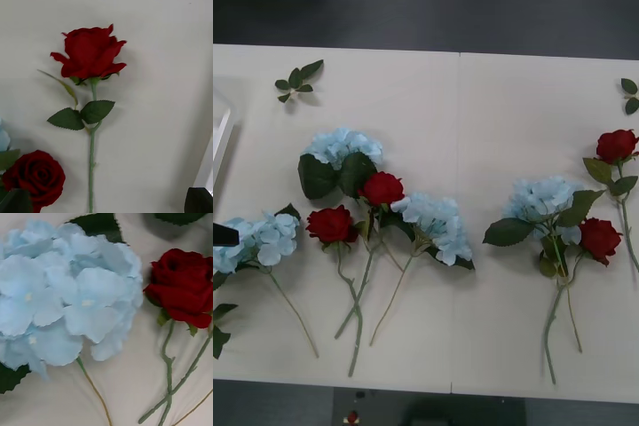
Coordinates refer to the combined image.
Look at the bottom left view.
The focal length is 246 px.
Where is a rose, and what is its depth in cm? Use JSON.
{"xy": [183, 285], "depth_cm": 24.4}
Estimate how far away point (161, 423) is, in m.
0.382
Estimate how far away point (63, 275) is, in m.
0.172
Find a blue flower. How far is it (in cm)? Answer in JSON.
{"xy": [62, 292], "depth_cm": 16.6}
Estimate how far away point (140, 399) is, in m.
0.348
